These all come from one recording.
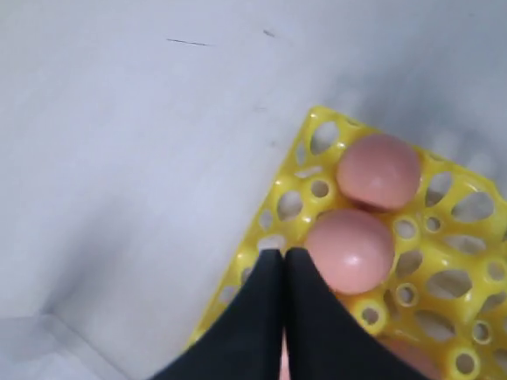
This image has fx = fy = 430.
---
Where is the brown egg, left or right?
right
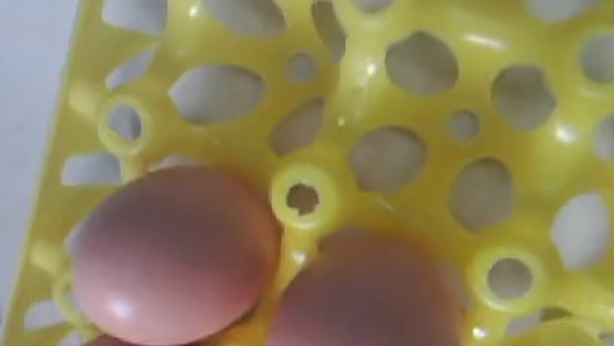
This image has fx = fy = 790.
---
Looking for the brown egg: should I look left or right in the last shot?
left
